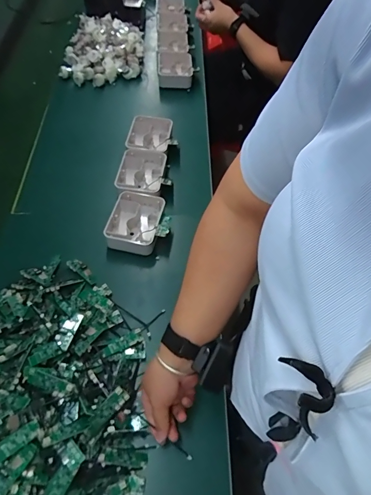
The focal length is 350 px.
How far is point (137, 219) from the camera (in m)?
0.717
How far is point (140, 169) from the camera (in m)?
0.794
